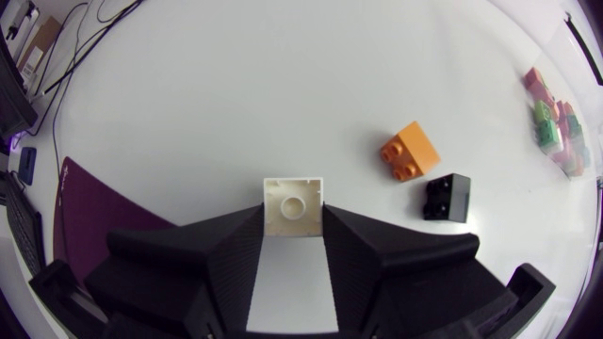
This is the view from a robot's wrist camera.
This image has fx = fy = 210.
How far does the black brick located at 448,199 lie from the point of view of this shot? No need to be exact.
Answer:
11 centimetres.
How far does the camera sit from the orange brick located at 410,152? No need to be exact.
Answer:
12 centimetres.
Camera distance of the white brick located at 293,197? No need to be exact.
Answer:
11 centimetres.
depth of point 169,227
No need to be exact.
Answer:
14 centimetres.
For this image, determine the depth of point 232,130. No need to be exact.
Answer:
16 centimetres.
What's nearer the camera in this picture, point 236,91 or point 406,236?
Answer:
Point 406,236.
